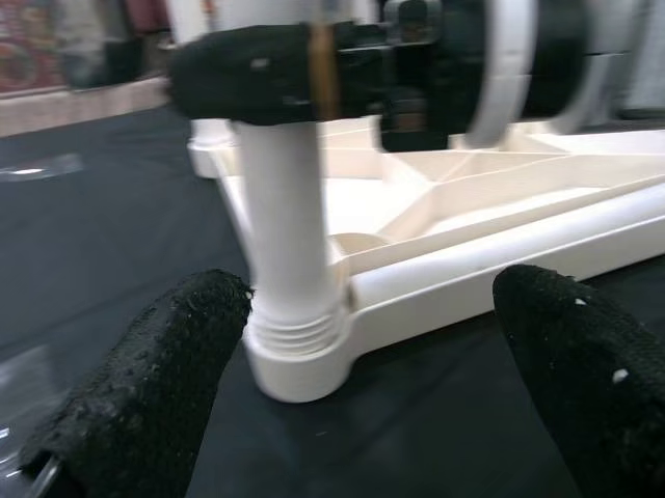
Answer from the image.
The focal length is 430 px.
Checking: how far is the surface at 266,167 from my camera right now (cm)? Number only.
16.5
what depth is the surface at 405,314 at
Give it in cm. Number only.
24.1
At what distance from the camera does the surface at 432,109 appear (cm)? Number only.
13.3
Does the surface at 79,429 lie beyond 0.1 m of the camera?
No.
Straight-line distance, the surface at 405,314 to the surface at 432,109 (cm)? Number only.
13.6
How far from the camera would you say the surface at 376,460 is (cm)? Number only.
20.0
